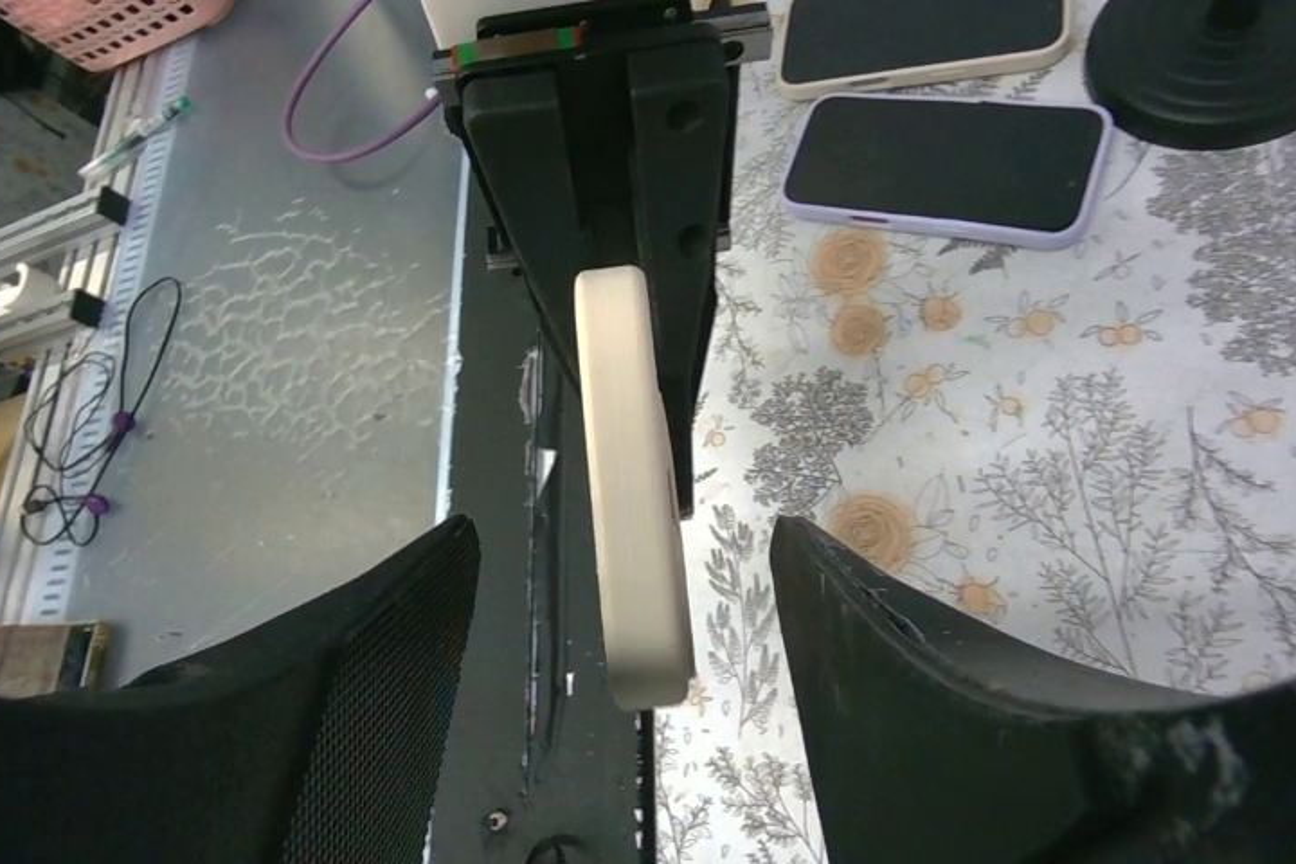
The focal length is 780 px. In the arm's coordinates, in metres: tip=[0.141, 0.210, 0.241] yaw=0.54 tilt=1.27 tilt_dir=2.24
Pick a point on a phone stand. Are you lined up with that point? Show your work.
Phone stand: at (1214, 72)
Spot straight below the gripper: (838, 651)
Error right in the image ≈ 0.196 m
Error up in the image ≈ 0.244 m
Image right, in the arm's axes = (cos(yaw), sin(yaw)) = (cos(0.54), sin(0.54)) = (0.858, 0.514)
Image up, in the arm's axes = (-sin(yaw), cos(yaw)) = (-0.514, 0.858)
Move = error right × image right + error up × image up = 0.196 × (0.858, 0.514) + 0.244 × (-0.514, 0.858) = (0.043, 0.310) m
New position = tip + move = (0.141, 0.210) + (0.043, 0.310) = (0.184, 0.520) m
Distance to move = √(0.043² + 0.310²) = 0.313 m
Lined up (within 0.02 m)? 0.313 ≥ 0.02, so no
